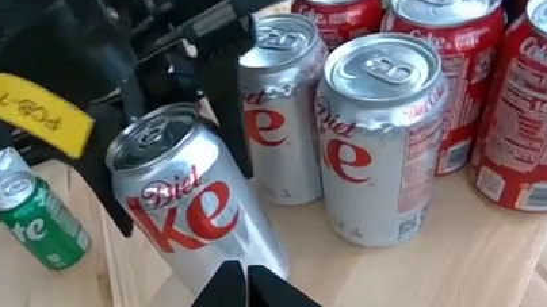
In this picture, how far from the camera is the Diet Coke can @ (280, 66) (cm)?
Roughly 23.9 centimetres

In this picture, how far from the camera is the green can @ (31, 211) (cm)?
Roughly 45.3 centimetres

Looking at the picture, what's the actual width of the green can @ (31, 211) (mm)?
Roughly 59 millimetres

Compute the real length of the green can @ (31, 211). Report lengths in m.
Roughly 0.126 metres

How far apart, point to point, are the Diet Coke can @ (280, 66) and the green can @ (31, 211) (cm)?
Roughly 32.1 centimetres

